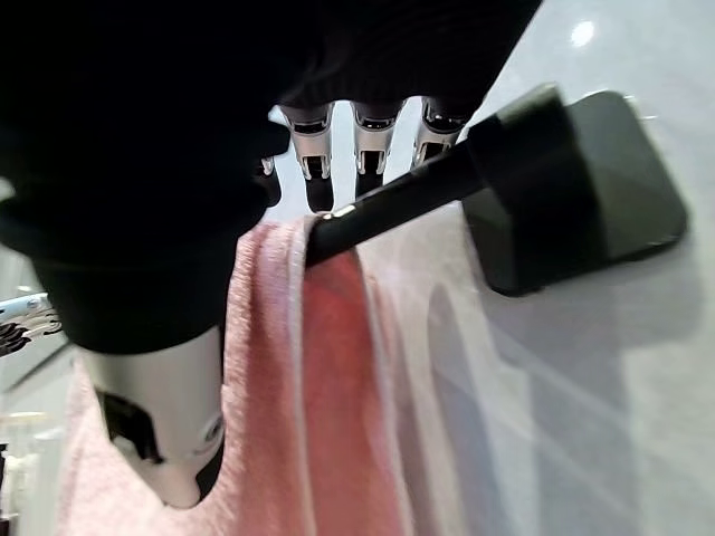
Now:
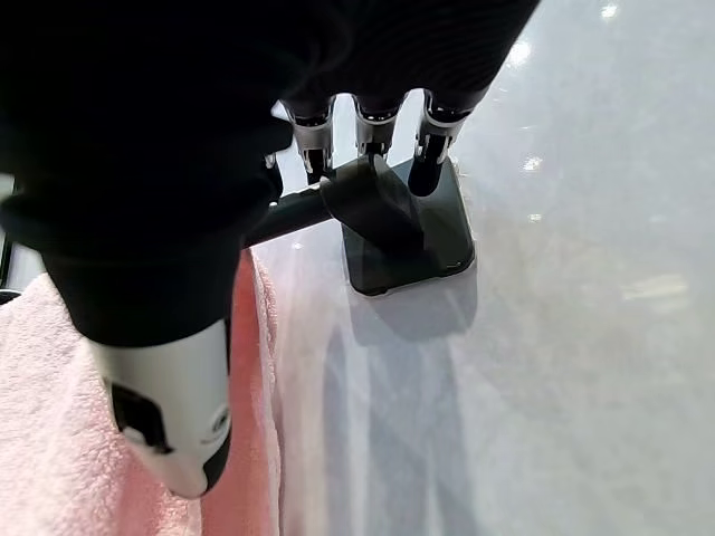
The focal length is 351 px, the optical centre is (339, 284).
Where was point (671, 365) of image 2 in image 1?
out of view
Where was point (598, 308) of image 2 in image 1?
out of view
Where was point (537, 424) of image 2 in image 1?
out of view
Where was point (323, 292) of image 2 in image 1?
[442, 299]
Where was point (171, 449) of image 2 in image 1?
on the gripper
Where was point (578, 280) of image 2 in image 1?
out of view
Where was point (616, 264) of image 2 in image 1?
out of view
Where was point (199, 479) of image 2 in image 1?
on the gripper
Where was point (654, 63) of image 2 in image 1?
out of view
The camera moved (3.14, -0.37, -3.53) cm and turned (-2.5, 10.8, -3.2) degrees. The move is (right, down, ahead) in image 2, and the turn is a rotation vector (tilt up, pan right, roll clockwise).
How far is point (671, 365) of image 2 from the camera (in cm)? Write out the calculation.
In image 1: out of view, so can't triangulate
Depth by eye ≈ 14.8 cm
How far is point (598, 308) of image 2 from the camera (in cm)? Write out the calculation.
In image 1: out of view, so can't triangulate
Depth by eye ≈ 16.7 cm
